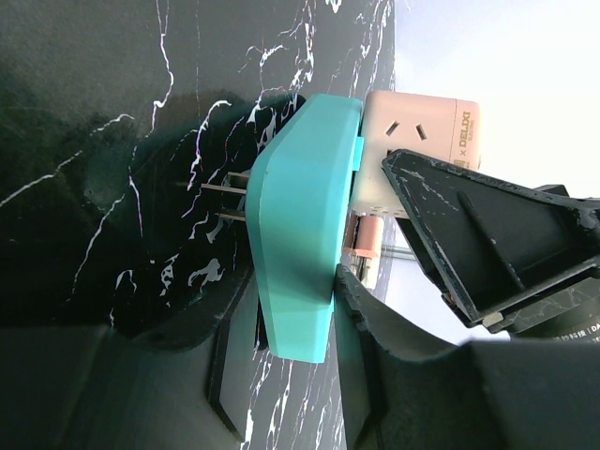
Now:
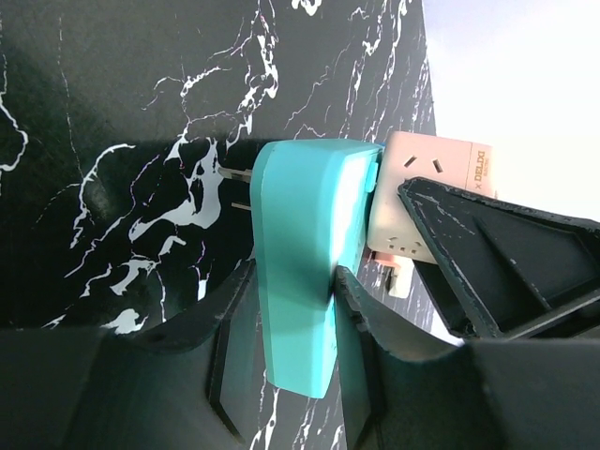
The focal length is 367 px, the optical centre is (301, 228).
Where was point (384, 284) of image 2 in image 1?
[358, 275]
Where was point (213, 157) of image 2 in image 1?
[273, 127]
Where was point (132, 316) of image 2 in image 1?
[216, 265]
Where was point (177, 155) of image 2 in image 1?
[253, 119]
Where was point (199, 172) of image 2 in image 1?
[264, 139]
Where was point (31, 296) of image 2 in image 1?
[161, 230]
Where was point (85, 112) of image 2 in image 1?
[207, 65]
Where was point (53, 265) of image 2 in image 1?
[176, 204]
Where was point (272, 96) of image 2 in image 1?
[309, 80]
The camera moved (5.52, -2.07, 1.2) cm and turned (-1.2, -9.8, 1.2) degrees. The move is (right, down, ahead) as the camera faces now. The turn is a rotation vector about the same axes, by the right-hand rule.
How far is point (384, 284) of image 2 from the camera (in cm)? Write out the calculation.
In image 1: (358, 275)
Lens distortion: small
Corrected for the turn = (358, 275) rotated by (1.2, 9.8, -1.2) degrees = (425, 267)
Shift in x = 425 - 384 = 41 px
Pixels from centre = 425 - 301 = 124 px
Depth = (focal length × move right - pixels from centre × move ahead) / shift = (367 × 5.52 - 124 × 1.2) / 41 = (2025.84 - 148.8) / 41 = 1877.04 / 41 = 45.8 cm
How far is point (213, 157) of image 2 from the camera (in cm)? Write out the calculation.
In image 1: (273, 127)
Lens distortion: small
Corrected for the turn = (273, 127) rotated by (1.2, 9.8, -1.2) degrees = (334, 119)
Shift in x = 334 - 213 = 121 px
Pixels from centre = 334 - 301 = 33 px
Depth = (focal length × move right - pixels from centre × move ahead) / shift = (367 × 5.52 - 33 × 1.2) / 121 = (2025.84 - 39.6) / 121 = 1986.24 / 121 = 16.4 cm
